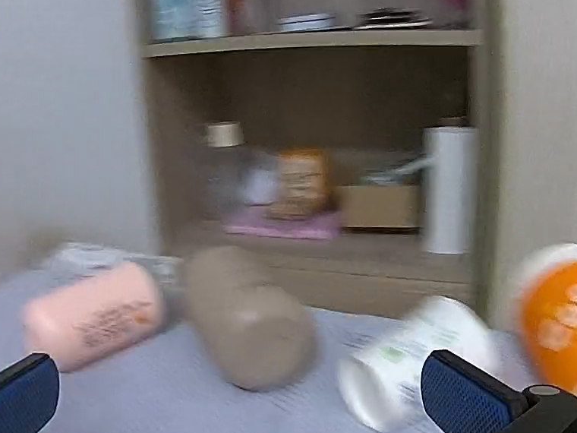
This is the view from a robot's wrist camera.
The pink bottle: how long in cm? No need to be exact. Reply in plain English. In the real world, the longest dimension of the pink bottle is about 12cm.
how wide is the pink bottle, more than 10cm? no
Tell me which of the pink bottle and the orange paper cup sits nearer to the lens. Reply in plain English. In the depth comparison of the pink bottle and the orange paper cup, the closer one is the orange paper cup.
